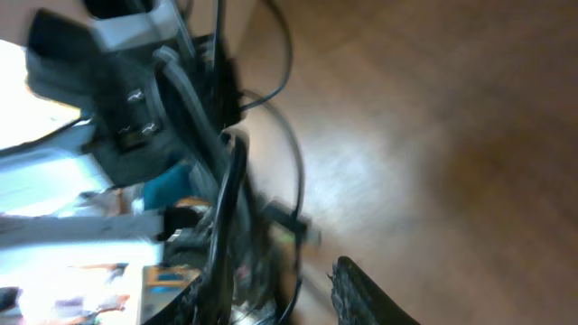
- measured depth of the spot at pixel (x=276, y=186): 0.500 m
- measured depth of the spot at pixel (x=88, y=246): 0.363 m
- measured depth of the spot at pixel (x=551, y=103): 0.199 m
